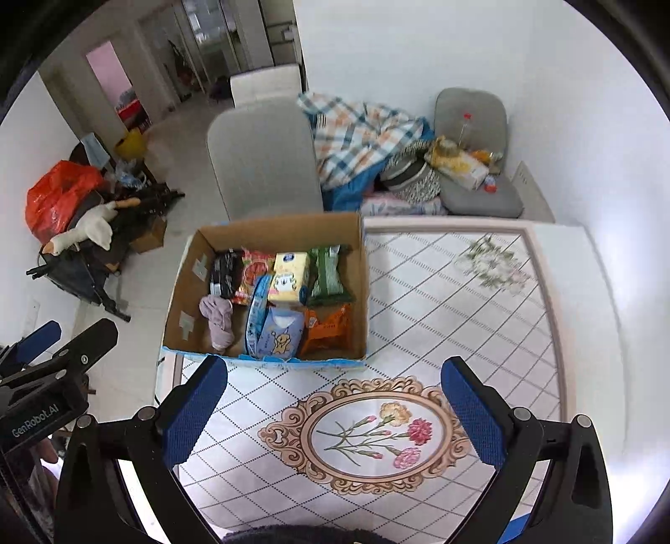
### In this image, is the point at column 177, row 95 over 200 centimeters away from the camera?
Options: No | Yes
Yes

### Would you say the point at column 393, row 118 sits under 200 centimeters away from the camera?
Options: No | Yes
Yes

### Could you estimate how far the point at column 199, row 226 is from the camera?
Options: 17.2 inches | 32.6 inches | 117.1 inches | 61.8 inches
61.8 inches

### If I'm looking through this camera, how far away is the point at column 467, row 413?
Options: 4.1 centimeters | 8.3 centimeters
8.3 centimeters

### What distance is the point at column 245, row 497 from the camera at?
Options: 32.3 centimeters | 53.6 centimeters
32.3 centimeters

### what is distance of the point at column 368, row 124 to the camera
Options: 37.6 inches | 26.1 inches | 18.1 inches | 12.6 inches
37.6 inches

